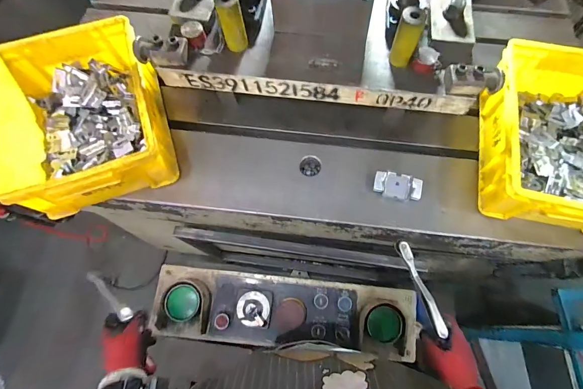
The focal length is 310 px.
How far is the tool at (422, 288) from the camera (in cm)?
55.2
